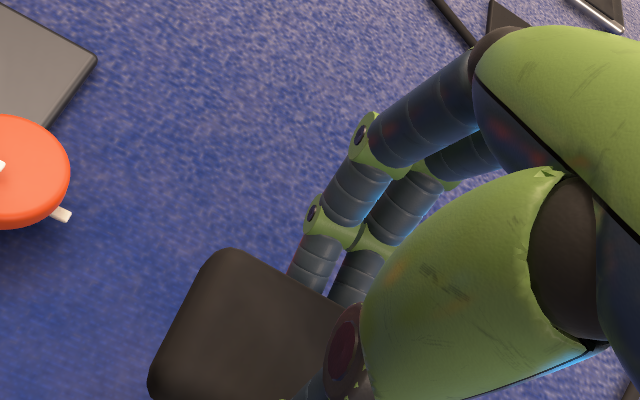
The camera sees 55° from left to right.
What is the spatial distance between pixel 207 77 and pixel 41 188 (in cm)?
18.8

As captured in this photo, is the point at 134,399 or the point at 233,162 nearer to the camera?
the point at 134,399

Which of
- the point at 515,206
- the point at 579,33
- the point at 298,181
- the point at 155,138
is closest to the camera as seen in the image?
the point at 515,206

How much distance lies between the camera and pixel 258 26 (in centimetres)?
53.2

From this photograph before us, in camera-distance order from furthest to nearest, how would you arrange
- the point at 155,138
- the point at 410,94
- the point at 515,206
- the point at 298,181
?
1. the point at 298,181
2. the point at 155,138
3. the point at 410,94
4. the point at 515,206

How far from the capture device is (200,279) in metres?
0.18

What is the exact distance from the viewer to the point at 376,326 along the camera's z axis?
10.5 centimetres

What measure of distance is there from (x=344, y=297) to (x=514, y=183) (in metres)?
0.12

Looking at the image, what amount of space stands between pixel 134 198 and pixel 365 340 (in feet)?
1.03

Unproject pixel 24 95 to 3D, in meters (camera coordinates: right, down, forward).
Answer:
(-0.185, -0.065, 0.381)

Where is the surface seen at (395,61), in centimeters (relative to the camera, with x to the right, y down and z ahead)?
(7.5, -13.7, 60.2)

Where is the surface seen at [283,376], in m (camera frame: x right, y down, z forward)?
(-0.010, 0.049, 0.169)

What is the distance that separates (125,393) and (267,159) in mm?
200

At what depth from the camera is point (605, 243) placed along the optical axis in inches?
2.78

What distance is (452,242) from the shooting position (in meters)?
0.09

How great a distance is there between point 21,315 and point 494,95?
307 mm

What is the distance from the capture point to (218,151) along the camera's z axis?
0.45 m

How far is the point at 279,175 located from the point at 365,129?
290 mm

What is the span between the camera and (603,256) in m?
0.07

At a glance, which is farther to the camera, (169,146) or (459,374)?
(169,146)

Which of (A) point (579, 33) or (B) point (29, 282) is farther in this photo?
(B) point (29, 282)

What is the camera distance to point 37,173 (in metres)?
0.33

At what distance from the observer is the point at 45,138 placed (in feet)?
1.10
